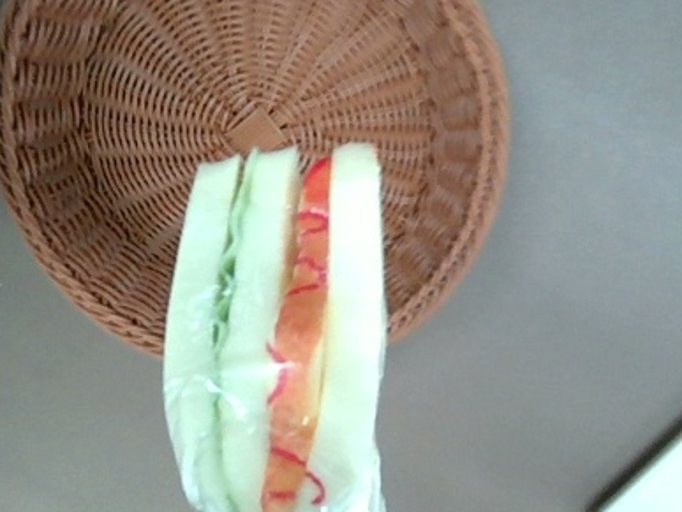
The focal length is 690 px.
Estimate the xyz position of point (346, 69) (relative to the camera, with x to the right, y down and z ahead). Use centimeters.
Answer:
(0.3, -11.1, 40.6)

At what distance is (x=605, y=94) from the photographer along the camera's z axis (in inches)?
16.81

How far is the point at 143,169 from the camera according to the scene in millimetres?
432

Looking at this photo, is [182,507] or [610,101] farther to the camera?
[182,507]

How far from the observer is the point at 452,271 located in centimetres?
40.6

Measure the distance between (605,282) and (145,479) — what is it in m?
0.38

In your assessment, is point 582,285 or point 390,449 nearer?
point 582,285

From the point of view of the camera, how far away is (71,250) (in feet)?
1.38

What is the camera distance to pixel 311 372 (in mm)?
150

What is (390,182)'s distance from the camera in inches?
16.99

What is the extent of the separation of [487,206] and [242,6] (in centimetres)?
18.3

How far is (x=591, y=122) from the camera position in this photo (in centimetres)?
43.3

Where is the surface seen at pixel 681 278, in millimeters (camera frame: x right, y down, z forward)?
(237, 16, 467)

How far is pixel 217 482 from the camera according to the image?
0.14 m

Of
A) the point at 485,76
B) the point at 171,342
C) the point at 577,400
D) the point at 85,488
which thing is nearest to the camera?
the point at 171,342

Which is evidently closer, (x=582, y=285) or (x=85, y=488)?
(x=582, y=285)

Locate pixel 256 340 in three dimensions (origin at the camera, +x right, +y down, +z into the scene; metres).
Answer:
(-0.019, 0.019, 0.155)

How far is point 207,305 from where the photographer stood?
165 mm

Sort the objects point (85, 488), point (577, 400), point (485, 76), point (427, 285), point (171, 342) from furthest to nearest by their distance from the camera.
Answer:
1. point (85, 488)
2. point (577, 400)
3. point (427, 285)
4. point (485, 76)
5. point (171, 342)

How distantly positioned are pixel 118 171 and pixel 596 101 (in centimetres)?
30.5

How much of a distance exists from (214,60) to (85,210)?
124mm

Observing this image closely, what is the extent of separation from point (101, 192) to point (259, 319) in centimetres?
31.8

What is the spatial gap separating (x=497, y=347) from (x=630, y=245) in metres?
0.12
